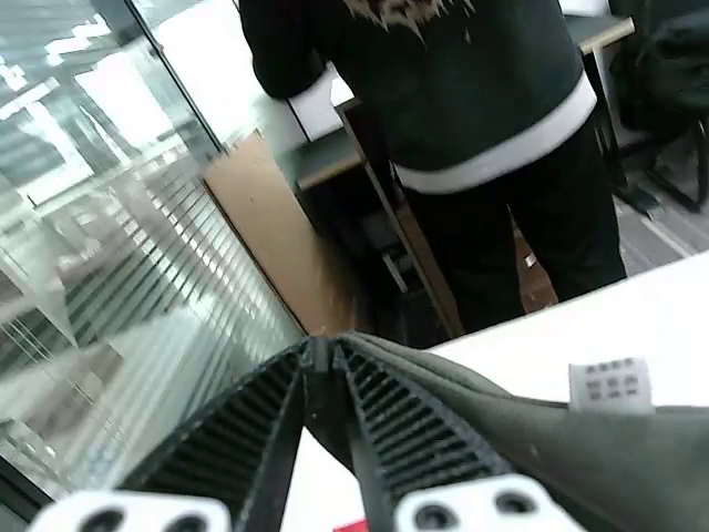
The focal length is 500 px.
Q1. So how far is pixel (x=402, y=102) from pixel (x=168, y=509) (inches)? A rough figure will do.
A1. approximately 31 inches

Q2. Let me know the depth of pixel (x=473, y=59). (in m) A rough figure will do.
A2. approximately 0.73 meters

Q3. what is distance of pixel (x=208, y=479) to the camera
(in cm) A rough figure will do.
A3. approximately 8 centimeters

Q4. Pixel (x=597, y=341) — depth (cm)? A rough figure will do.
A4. approximately 52 centimeters

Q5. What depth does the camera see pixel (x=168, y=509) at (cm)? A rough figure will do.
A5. approximately 7 centimeters

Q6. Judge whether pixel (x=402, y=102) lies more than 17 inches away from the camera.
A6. yes

